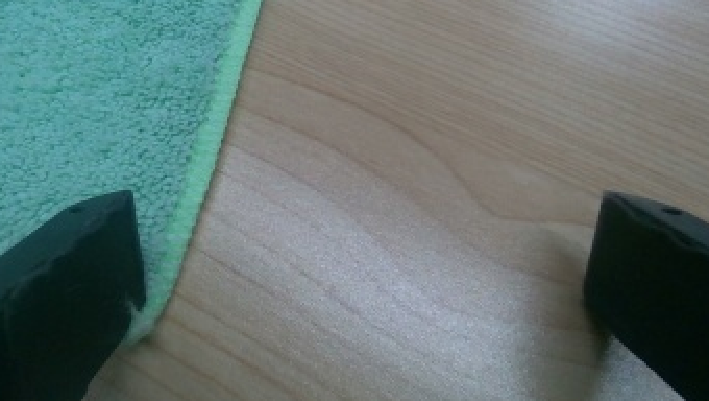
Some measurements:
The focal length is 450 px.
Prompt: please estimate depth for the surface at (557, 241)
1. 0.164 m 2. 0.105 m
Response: 2

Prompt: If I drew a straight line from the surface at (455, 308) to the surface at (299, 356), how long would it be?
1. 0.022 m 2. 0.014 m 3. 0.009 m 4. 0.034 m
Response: 4

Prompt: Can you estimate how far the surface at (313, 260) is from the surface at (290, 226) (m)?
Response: 0.009 m.

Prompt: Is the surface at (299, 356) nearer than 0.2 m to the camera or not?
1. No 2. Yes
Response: 2

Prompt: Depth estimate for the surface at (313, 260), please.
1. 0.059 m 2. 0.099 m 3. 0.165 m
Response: 2

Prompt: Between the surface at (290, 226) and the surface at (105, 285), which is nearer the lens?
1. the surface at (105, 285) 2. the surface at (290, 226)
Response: 1

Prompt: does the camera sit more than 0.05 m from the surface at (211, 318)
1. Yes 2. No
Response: 1

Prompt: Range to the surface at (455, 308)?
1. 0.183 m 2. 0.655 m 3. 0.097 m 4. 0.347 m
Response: 3

